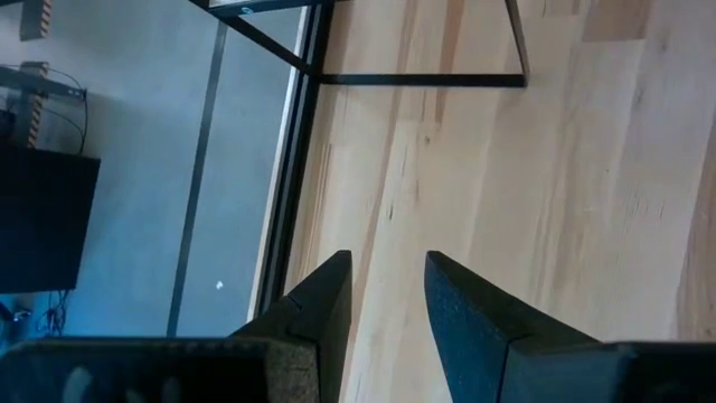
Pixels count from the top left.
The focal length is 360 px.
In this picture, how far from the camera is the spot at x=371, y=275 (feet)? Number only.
1.1
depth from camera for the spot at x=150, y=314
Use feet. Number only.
6.4
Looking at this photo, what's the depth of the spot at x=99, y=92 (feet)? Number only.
7.7
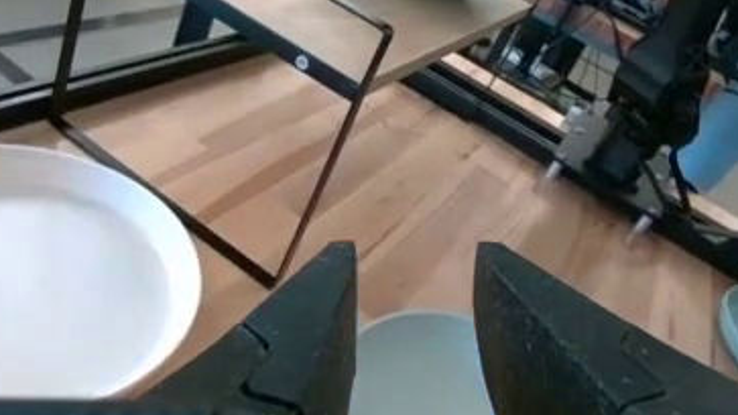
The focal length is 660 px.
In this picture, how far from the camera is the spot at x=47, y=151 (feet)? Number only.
1.3
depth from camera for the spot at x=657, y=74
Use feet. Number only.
2.1
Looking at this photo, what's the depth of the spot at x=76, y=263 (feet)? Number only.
1.2
